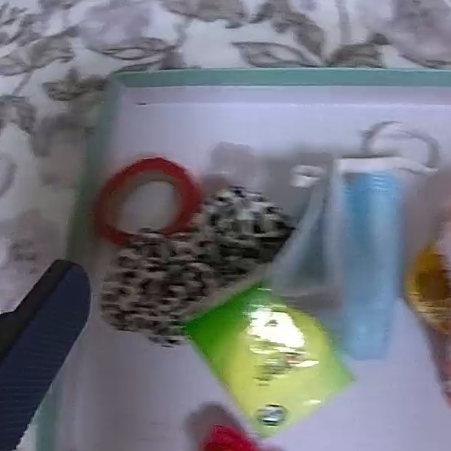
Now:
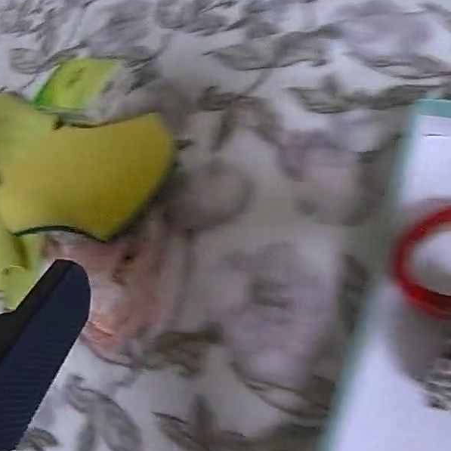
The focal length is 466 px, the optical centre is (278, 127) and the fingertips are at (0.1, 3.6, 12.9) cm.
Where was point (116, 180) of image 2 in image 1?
out of view
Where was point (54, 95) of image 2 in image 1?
out of view
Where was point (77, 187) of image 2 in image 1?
out of view
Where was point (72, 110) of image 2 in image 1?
out of view
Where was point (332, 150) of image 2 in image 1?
[70, 129]
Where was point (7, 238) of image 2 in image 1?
out of view
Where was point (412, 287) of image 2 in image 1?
[113, 232]
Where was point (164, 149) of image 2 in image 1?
out of view
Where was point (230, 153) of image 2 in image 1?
[1, 144]
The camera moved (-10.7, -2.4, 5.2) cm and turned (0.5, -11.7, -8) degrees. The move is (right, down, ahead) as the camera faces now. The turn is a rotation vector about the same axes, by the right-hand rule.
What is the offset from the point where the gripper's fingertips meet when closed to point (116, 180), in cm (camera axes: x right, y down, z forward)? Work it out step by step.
In image 1: out of view, so can't triangulate
Depth by eye ≈ 22.5 cm
Right of the camera ≈ -8.2 cm
Down from the camera ≈ 2.7 cm
From the fingertips = (right, down, depth) - fingertips = (-8.2, 2.7, 22.5) - (0.1, 3.6, 12.9) = (-8.3, -0.9, 9.6) cm
If I closed now, would that point be between the fingertips? no
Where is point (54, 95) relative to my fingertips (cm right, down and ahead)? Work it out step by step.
In image 1: out of view, so can't triangulate
Depth by eye ≈ 29.6 cm
Right of the camera ≈ -15.6 cm
Down from the camera ≈ -2.2 cm
From the fingertips = (right, down, depth) - fingertips = (-15.6, -2.2, 29.6) - (0.1, 3.6, 12.9) = (-15.7, -5.8, 16.7) cm
If I closed now, would that point be between the fingertips? no
